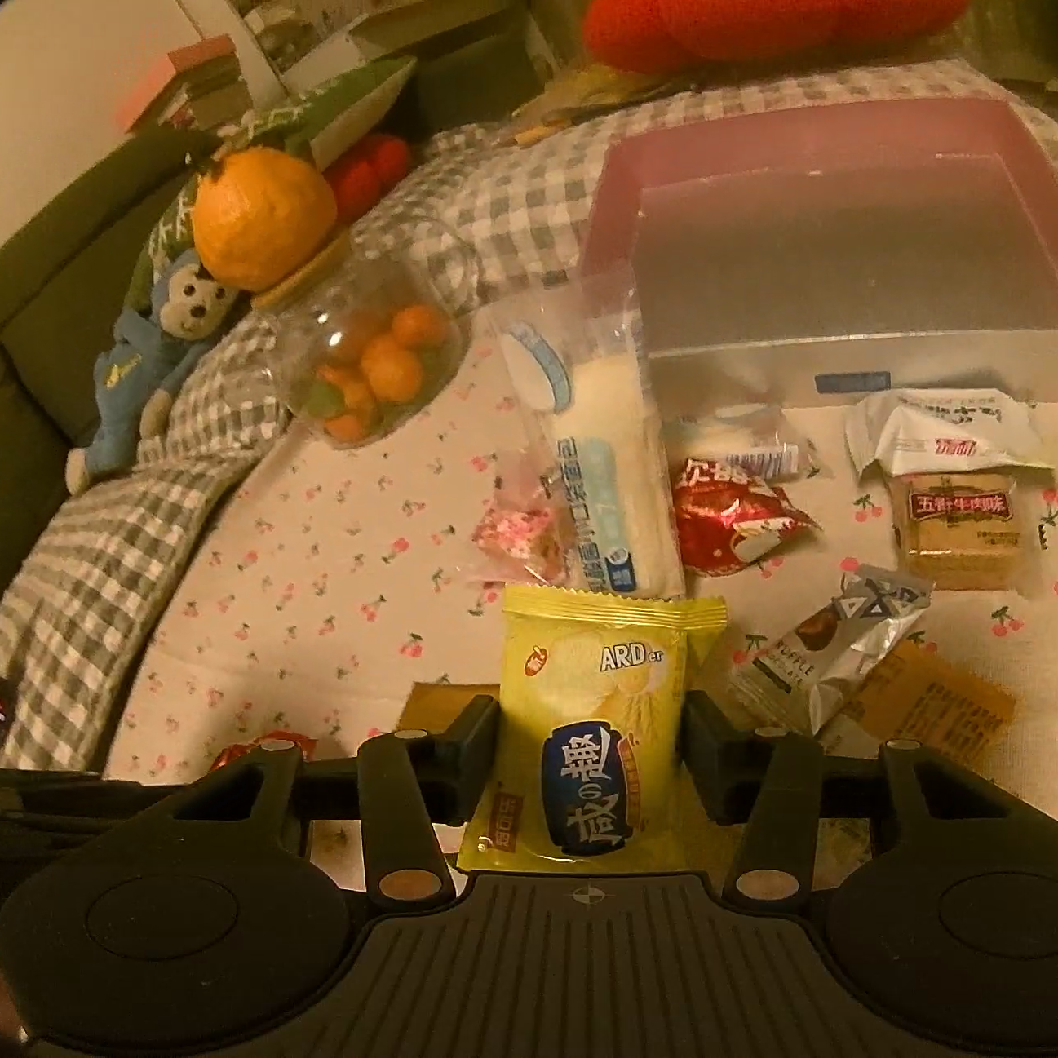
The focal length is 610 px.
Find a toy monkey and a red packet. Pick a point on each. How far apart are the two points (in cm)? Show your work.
Toy monkey: at (157, 349), depth ≈ 52.6 cm
Red packet: at (737, 520), depth ≈ 19.4 cm
Difference in the image plane ≈ 57.9 cm
Depth difference = 52.6 - 19.4 = 33.2 cm
Distance = √(difference in the image plane² + depth difference²) = √(57.9² + 33.2²) = 66.7 cm
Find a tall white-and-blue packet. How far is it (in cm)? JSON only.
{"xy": [606, 471], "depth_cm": 18.6}
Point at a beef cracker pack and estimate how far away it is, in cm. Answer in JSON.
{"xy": [965, 520], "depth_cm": 16.6}
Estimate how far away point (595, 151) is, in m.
0.38
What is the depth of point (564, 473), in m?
0.19
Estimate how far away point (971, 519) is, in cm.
16.6
